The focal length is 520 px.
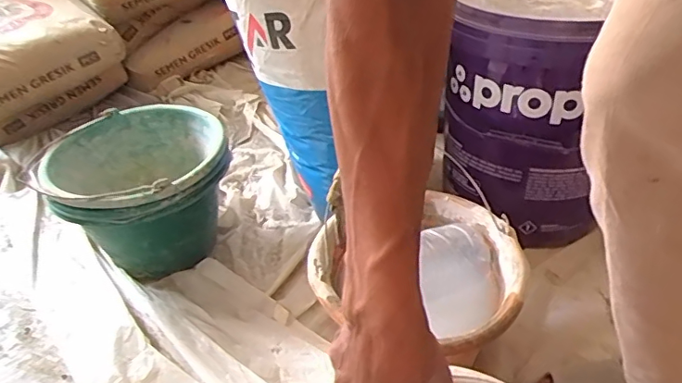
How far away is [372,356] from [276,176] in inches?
28.60

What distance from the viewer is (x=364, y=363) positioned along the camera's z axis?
1.079 ft

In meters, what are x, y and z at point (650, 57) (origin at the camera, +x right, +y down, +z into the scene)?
(0.187, -0.081, 0.317)

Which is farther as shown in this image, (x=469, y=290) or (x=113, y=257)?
(x=113, y=257)

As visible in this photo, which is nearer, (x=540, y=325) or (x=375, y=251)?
(x=375, y=251)

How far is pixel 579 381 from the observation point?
59.8 cm

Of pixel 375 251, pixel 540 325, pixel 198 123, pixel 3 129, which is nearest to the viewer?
pixel 375 251

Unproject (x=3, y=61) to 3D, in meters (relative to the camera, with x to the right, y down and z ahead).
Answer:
(-0.706, -0.272, 1.090)

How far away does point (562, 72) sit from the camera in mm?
672

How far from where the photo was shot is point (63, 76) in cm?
117.5

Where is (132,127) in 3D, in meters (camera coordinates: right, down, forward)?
(-0.350, -0.108, 0.877)

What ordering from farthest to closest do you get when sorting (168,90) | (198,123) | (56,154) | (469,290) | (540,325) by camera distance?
(168,90) → (198,123) → (56,154) → (540,325) → (469,290)

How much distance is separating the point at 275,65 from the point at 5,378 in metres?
0.569

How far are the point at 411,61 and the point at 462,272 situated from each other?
1.334 ft

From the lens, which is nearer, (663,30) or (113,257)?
(663,30)

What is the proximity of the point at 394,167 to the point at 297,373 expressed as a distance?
1.403 feet

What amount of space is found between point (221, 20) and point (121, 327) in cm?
96.2

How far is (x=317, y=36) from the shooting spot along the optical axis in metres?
0.672

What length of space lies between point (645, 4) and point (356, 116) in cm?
19.4

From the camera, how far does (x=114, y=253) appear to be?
2.621ft

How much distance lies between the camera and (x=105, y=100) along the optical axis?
4.357ft

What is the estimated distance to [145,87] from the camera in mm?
1376

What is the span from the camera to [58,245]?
907mm
